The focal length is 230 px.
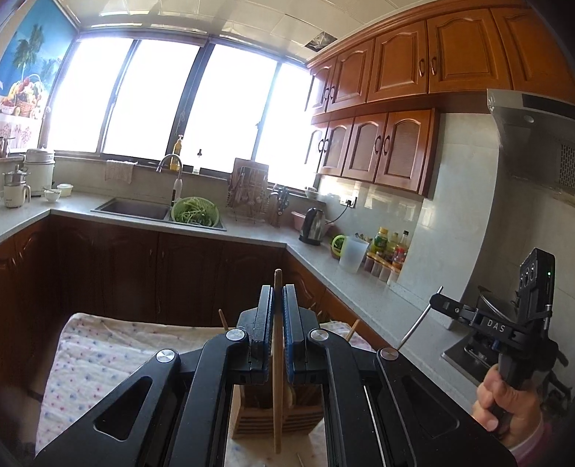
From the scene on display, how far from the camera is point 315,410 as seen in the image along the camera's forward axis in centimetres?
25.8

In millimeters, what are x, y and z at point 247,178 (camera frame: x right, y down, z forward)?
(-267, -373, 1495)

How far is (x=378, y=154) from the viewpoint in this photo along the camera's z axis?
3.561ft

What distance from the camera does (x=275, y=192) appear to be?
5.332ft

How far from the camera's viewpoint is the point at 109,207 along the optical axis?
1.066 metres

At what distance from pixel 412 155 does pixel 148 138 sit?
1798 millimetres

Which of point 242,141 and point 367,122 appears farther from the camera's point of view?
point 242,141

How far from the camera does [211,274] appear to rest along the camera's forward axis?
3.929ft

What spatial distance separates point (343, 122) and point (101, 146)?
186.2 cm

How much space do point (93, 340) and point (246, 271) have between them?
97.9 cm

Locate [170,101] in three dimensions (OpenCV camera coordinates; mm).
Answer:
(-918, -1057, 1416)

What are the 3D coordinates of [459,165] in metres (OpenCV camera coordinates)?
(0.716, -0.278, 0.713)

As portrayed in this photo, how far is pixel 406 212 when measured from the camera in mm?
1200

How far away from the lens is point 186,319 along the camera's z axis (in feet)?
3.992

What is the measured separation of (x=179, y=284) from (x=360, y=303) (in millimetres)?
938

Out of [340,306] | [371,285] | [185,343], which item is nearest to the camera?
[185,343]

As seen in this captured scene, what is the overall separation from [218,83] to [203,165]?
724 millimetres

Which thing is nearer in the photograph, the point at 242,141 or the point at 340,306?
the point at 340,306

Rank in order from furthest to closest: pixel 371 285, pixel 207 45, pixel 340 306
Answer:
pixel 207 45 → pixel 371 285 → pixel 340 306

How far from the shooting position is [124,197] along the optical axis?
130.6cm

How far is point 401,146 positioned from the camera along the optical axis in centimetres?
95.9

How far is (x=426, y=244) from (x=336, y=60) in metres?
1.398

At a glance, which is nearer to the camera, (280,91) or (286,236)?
(286,236)
